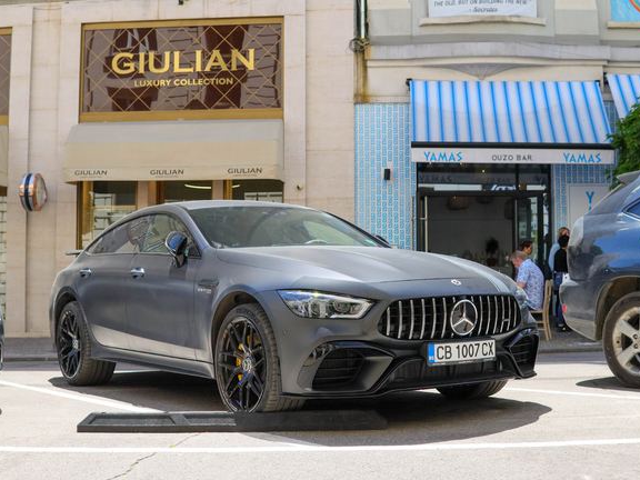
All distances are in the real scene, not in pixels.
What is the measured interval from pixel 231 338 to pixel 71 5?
43.6 feet

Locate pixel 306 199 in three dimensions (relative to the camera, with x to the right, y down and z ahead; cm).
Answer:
(-26, -77, 1570)

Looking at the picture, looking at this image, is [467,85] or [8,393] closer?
[8,393]

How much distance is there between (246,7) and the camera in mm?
16039

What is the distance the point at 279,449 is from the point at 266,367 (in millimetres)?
652

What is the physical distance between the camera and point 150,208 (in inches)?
267

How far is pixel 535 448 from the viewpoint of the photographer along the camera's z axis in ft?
13.8

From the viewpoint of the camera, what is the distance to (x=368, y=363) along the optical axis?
15.2 feet

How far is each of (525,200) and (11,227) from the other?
996 cm

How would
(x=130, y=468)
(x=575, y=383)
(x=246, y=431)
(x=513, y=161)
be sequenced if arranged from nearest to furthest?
(x=130, y=468), (x=246, y=431), (x=575, y=383), (x=513, y=161)

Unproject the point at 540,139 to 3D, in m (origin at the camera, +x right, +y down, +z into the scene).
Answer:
(3.82, -1.74, 14.40)

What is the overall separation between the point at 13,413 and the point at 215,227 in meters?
1.92

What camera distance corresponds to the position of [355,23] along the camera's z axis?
15.8 meters

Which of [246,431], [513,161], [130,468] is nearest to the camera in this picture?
[130,468]

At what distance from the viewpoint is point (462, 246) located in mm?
15921

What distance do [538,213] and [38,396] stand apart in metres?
11.0

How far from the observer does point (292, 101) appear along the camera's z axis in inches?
621

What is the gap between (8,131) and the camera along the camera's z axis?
53.8 feet

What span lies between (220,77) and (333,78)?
7.24 ft

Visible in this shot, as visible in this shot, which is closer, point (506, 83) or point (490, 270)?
point (490, 270)

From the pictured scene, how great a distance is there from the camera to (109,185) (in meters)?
16.3

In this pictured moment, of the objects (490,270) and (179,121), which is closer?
(490,270)

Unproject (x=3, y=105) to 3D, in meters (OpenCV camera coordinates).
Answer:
(-6.38, -2.73, 16.75)
